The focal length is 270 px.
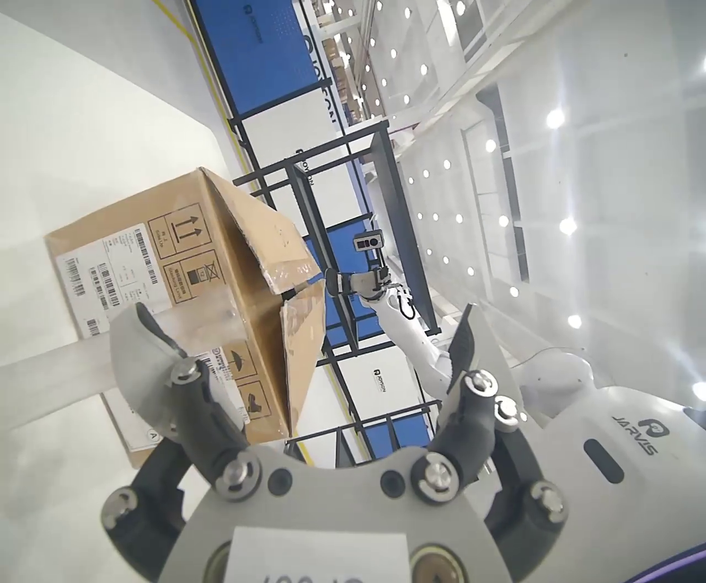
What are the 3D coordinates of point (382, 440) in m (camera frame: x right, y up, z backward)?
(0.602, -1.926, -3.487)

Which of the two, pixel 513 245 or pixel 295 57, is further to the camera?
pixel 513 245

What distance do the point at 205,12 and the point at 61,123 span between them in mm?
3616

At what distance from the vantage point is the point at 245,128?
2800 millimetres

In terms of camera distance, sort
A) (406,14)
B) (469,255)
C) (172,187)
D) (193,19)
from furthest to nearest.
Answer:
1. (469,255)
2. (406,14)
3. (193,19)
4. (172,187)

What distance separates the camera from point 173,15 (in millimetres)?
2077

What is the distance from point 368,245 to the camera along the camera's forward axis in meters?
0.592

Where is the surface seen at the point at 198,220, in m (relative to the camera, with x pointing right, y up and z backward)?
(-0.110, 0.060, -0.205)

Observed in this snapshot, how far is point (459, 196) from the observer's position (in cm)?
539.1

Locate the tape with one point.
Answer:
(49, 370)

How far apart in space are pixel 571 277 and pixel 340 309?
194.72 inches

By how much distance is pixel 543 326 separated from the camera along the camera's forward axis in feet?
16.056

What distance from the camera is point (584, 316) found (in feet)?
13.641

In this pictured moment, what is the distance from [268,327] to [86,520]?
0.685ft

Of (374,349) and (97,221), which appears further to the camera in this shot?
(374,349)

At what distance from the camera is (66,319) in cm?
20.9

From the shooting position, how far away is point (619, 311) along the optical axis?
11.901ft

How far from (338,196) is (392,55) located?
164.90 inches
